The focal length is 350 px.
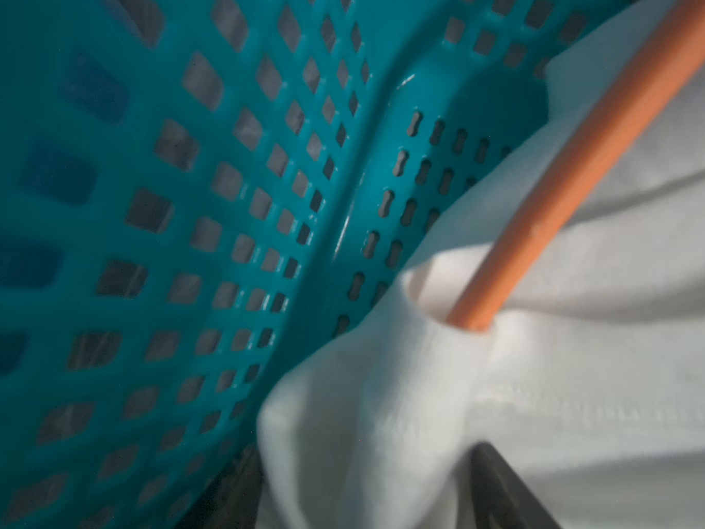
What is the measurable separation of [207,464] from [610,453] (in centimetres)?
10.7

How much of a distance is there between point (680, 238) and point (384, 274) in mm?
79

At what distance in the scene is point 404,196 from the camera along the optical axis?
0.12 m

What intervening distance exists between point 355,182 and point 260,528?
10.4cm

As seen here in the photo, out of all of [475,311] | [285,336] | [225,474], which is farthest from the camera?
[285,336]

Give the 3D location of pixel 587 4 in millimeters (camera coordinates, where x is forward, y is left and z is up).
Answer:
(93, -65, 67)

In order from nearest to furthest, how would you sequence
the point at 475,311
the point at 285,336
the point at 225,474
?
the point at 475,311
the point at 225,474
the point at 285,336

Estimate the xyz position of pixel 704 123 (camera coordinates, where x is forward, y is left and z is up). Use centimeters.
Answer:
(5.8, -6.2, 2.3)

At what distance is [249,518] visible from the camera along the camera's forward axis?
88 millimetres

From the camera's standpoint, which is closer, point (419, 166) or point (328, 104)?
point (328, 104)

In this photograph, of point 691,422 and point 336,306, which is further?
point 336,306

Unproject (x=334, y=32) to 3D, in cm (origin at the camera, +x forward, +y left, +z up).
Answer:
(9.0, 0.4, 5.6)

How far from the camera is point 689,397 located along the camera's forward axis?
2.82 inches

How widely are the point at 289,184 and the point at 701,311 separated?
9.7cm

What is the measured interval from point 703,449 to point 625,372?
0.03 m

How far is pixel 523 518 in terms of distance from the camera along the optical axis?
5.9cm

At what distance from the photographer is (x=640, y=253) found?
0.07m

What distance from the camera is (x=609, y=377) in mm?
75

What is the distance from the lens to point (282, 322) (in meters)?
0.11

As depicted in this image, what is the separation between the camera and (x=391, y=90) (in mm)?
126

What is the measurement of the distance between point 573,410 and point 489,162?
82 millimetres

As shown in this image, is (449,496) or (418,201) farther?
(418,201)

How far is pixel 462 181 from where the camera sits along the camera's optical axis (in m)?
0.12
